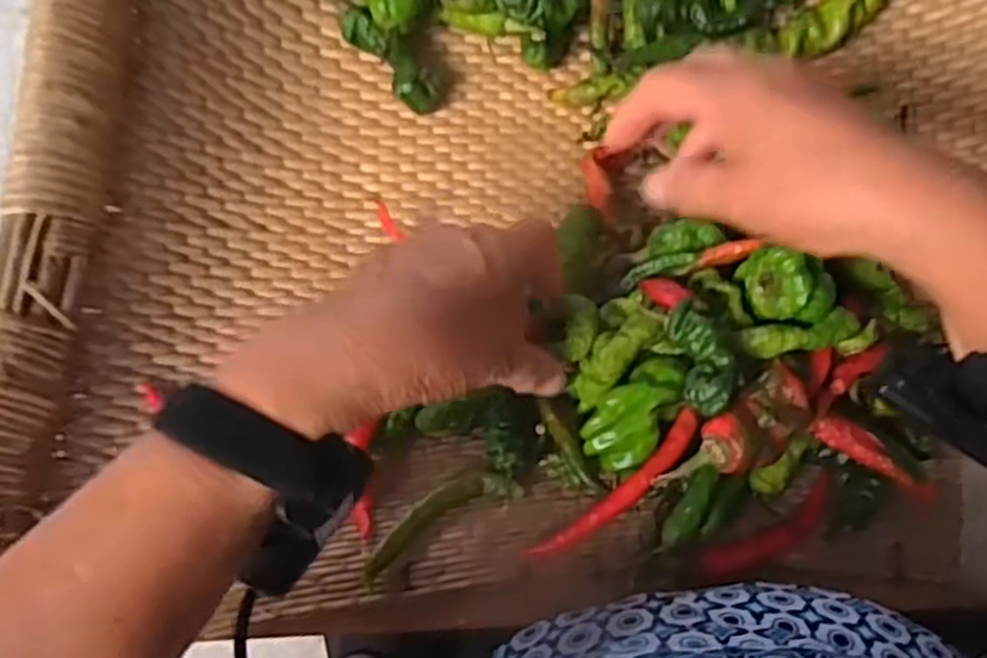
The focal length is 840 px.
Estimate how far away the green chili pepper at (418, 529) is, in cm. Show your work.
Edges: (363, 572), (482, 475)
Physical size ≈ 7.3 cm
Apparent size = √((482 - 363)² + (572 - 475)²) = 154 px
Distance from the camera = focal length × physical size / apparent size = 840 × 7.3 / 154 = 39.8 cm
